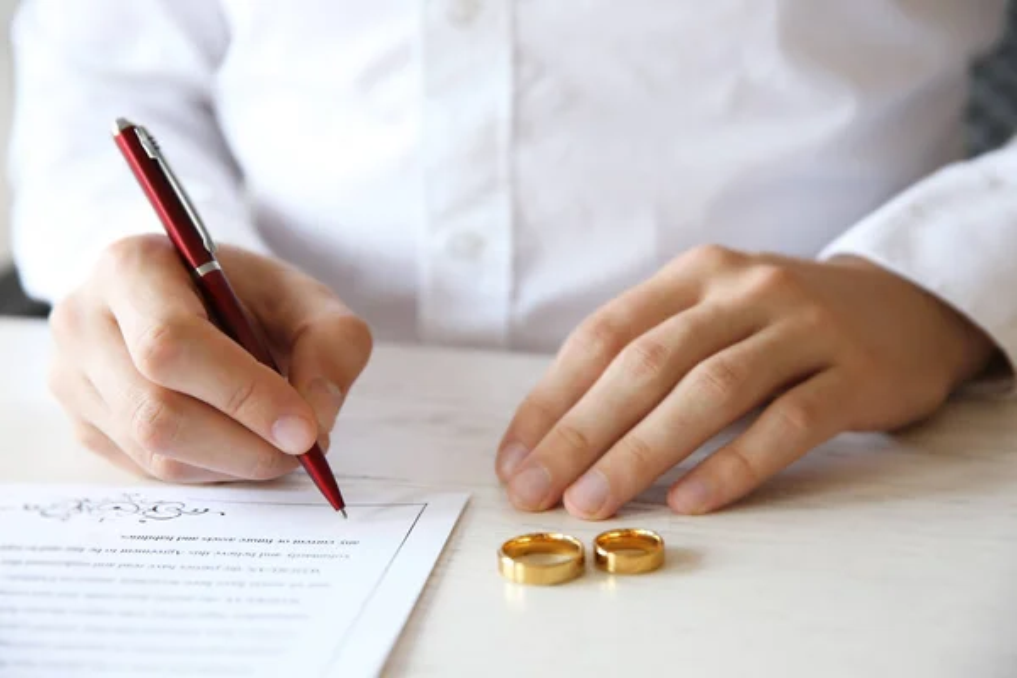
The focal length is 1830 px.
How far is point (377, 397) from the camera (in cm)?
61.8
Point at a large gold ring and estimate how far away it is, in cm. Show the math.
Location: (539, 568)
Opposite edges: (499, 560), (585, 556)
Apparent span = √((585 − 499)² + (560 − 556)²) = 86 px
Actual span ≈ 2.2 cm
Depth = focal length × actual span ÷ apparent span = 1830 × 2.2 ÷ 86 = 46.8 cm
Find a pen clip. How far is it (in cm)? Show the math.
Location: (175, 185)
Opposite edges: (138, 126), (214, 253)
Apparent span = √((214 − 138)² + (253 − 126)²) = 148 px
Actual span ≈ 4.3 cm
Depth = focal length × actual span ÷ apparent span = 1830 × 4.3 ÷ 148 = 53.2 cm
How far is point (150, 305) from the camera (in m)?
0.51
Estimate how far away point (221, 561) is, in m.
0.48
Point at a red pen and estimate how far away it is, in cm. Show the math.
Location: (205, 268)
Opposite edges: (121, 119), (344, 516)
Apparent span = √((344 − 121)² + (516 − 119)²) = 455 px
Actual span ≈ 13.1 cm
Depth = focal length × actual span ÷ apparent span = 1830 × 13.1 ÷ 455 = 52.7 cm
